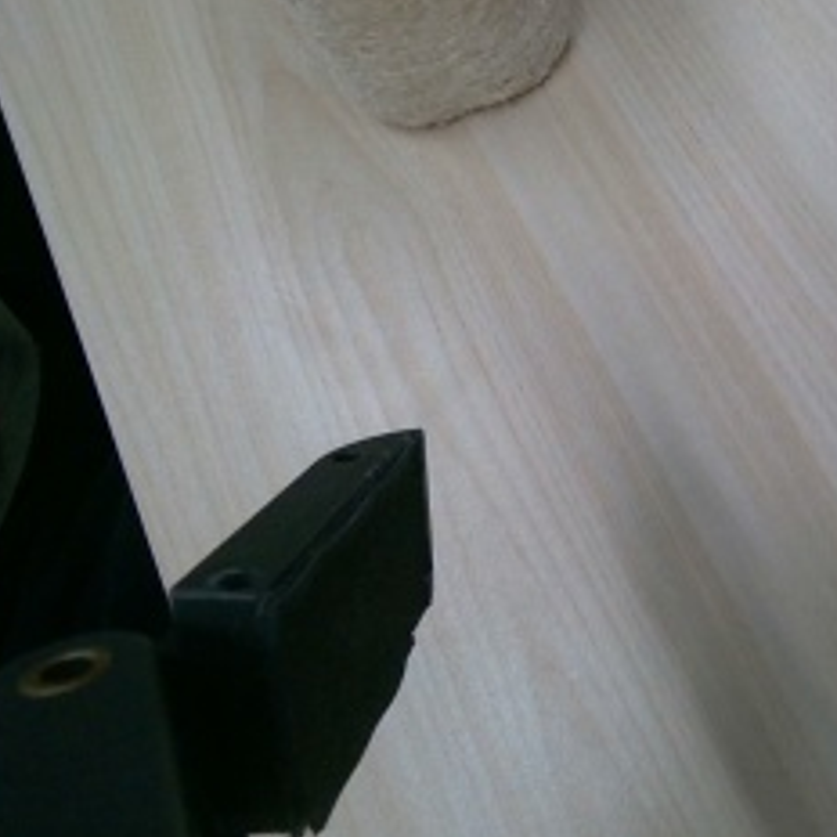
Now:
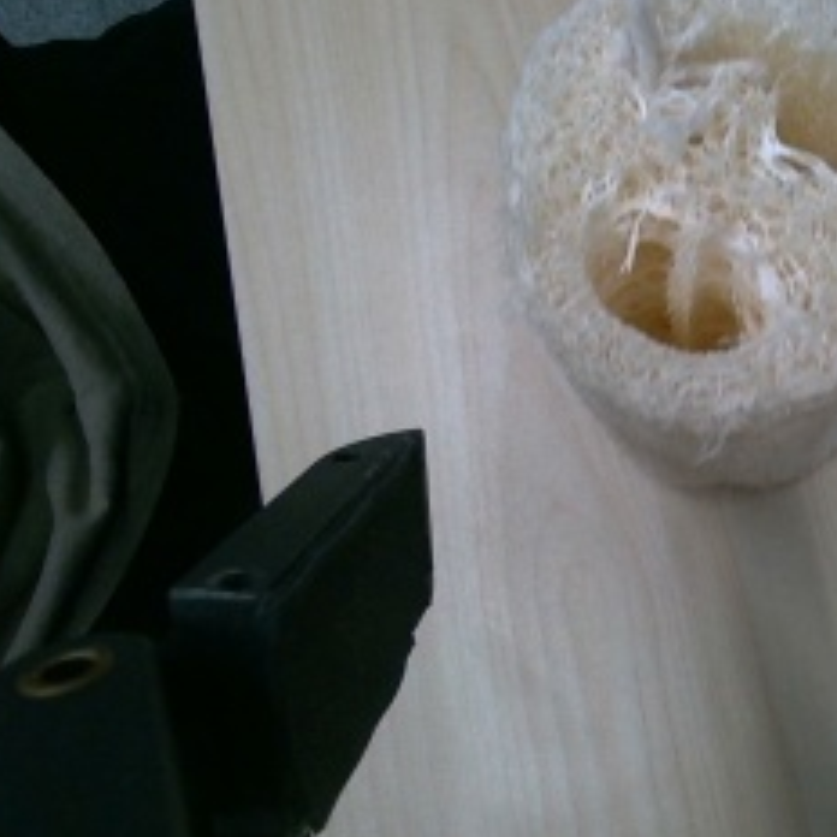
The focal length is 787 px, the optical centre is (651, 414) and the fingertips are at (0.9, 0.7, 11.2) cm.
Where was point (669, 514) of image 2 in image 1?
[429, 160]
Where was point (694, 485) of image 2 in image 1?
[441, 122]
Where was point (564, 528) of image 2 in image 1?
[337, 198]
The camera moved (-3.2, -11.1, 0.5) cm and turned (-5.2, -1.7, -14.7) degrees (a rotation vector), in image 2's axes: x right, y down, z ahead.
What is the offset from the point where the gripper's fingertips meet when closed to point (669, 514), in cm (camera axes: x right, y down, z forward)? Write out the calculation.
Same point in image 1: (429, 160)
Lens distortion: small
With the camera's turn undone = (429, 160) rotated by (5.2, 1.7, 14.7) degrees = (529, 34)
Disparity in y = 34 − 514 = -480 px
Pixels from centre = 34 − 414 = -380 px
Depth = (focal length × move down − pixels from centre × move ahead) / disparity = (787 × (-11.1) − (-380) × 0.5) / (-480) = (-8735.7 − (-190)) / (-480) = -8545.7 / (-480) = 17.8 cm
Right of the camera = (x − centre x) × depth / focal length = (669 − 651) × 17.8 / 787 = 0.4 cm
Down from the camera = (y − centre y) × depth / focal length = (514 − 414) × 17.8 / 787 = 2.3 cm
Offset = (right, down, depth) − fingertips = (0.4, 2.3, 17.8) − (0.9, 0.7, 11.2) = (-0.5, 1.6, 6.6) cm
Between the fingers? no
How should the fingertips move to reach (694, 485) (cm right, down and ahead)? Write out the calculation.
Same point in image 1: (441, 122)
Lens distortion: small
With the camera's turn undone = (441, 122) rotated by (5.2, 1.7, 14.7) degrees = (550, -3)
Disparity in y = -3 − 485 = -488 px
Pixels from centre = -3 − 414 = -417 px
Depth = (focal length × move down − pixels from centre × move ahead) / disparity = (787 × (-11.1) − (-417) × 0.5) / (-488) = (-8735.7 − (-208.5)) / (-488) = -8527.2 / (-488) = 17.5 cm
Right of the camera = (x − centre x) × depth / focal length = (694 − 651) × 17.5 / 787 = 1.0 cm
Down from the camera = (y − centre y) × depth / focal length = (485 − 414) × 17.5 / 787 = 1.6 cm
Offset = (right, down, depth) − fingertips = (1.0, 1.6, 17.5) − (0.9, 0.7, 11.2) = (0.1, 0.9, 6.3) cm
Between the fingers? no
